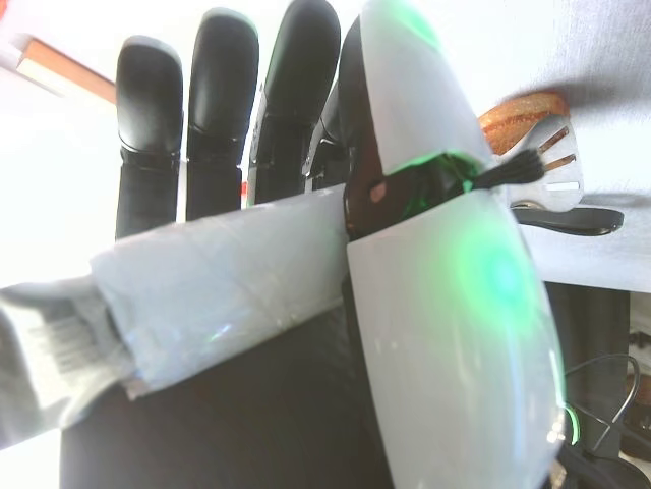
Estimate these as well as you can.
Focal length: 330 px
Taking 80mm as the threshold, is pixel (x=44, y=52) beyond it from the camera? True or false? True
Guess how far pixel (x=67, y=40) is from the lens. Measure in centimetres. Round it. That's 17cm.
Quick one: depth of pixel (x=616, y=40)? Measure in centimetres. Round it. Maybe 11cm.
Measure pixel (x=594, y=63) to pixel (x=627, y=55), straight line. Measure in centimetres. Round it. About 1cm apart.
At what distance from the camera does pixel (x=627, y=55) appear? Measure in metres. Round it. 0.11m or so.
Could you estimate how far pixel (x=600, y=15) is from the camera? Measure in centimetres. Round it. Approximately 10cm.
